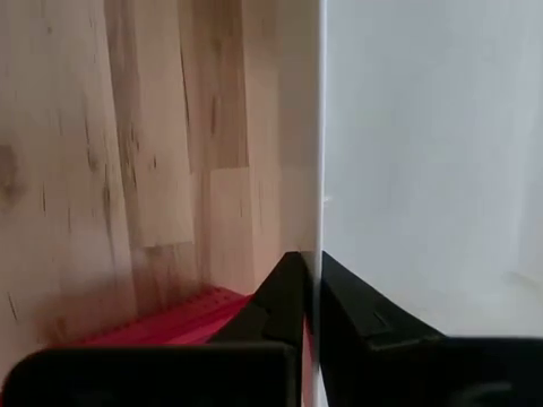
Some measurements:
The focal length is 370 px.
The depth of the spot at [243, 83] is 0.260 meters.
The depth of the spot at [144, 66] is 0.233 meters.
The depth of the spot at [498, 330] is 0.179 meters.
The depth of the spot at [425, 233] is 0.166 meters.
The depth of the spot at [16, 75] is 0.208 meters.
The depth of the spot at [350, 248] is 0.160 meters.
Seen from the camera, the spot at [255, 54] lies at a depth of 0.260 meters.
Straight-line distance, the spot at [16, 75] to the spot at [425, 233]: 0.236 meters.
